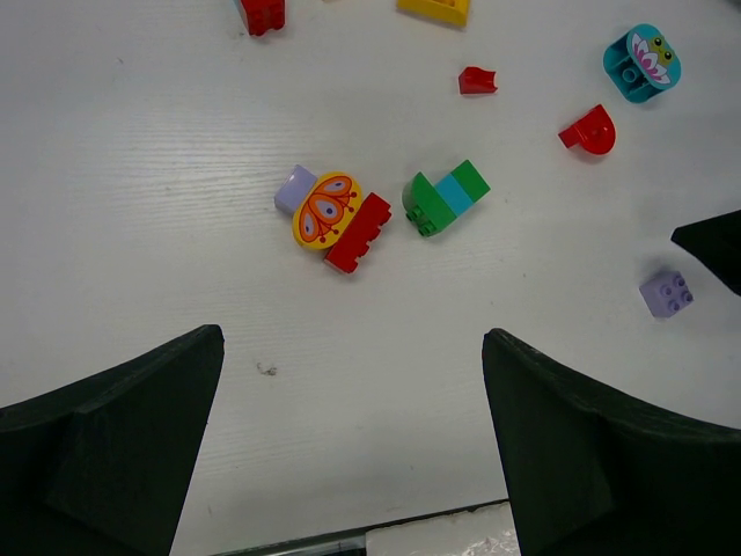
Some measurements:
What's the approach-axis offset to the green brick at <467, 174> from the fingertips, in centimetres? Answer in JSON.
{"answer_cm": 21}
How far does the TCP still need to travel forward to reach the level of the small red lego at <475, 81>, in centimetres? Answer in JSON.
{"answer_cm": 30}
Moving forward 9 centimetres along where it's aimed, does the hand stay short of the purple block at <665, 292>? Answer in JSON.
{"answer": true}
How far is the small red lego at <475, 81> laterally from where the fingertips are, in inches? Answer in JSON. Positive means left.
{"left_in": -4}
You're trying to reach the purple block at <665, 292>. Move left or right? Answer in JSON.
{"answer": "right"}
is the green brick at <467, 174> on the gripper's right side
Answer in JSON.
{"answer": true}
